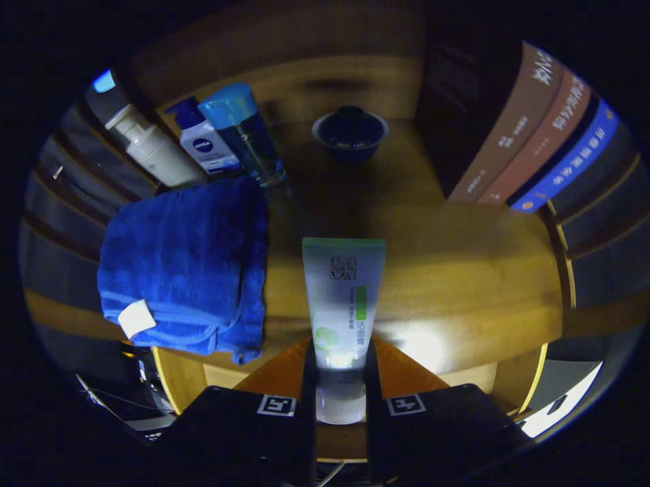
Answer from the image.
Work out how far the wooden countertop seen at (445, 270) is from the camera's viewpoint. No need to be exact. roughly 172 mm
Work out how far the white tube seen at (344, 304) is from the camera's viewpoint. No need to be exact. roughly 100 mm
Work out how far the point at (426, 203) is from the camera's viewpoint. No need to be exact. roughly 197 mm
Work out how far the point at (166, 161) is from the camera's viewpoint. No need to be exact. roughly 175 mm
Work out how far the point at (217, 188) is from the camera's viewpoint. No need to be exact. roughly 170 mm
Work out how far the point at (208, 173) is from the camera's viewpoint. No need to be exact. roughly 243 mm
